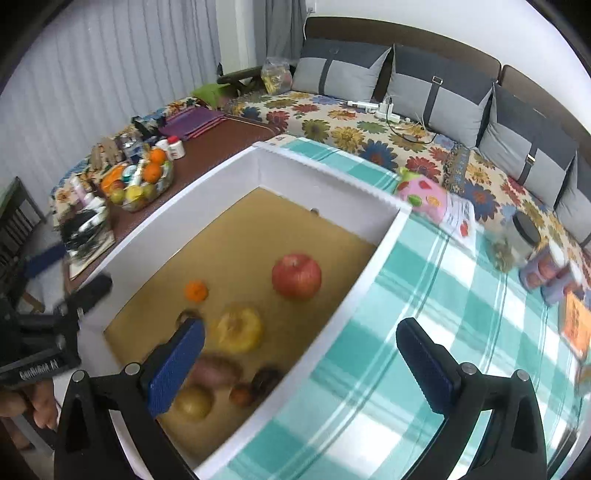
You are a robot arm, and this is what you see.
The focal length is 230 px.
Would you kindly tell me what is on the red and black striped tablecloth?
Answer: The tablecloth is actually teal and white checked, not red and black striped.
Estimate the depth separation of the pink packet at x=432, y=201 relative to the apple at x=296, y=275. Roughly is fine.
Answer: 10 cm
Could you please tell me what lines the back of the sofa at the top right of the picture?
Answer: Grey pillows
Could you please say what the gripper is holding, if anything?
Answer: Nothing
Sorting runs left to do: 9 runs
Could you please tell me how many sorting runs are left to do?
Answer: 9 runs
